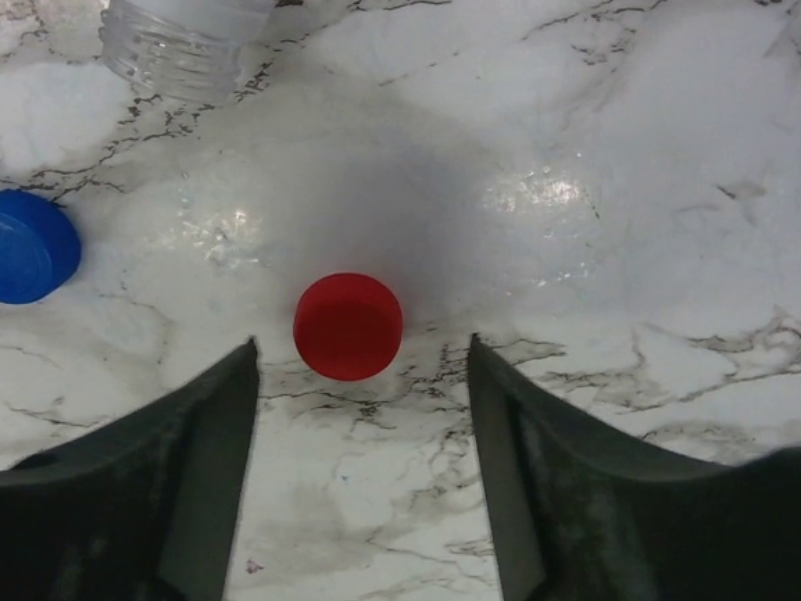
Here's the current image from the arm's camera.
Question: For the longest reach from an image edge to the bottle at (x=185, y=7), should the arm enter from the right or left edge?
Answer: Right.

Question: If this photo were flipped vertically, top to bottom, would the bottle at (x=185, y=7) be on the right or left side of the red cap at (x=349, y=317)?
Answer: Left.

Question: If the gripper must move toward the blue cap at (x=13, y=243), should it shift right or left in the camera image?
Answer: Left.

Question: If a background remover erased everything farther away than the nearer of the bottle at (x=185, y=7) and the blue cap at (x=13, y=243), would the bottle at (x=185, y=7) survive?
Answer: Yes.

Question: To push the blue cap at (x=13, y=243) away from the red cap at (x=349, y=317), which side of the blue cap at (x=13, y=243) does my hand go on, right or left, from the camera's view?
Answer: Right.

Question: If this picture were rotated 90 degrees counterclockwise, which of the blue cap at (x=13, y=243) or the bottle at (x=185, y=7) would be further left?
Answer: The bottle.

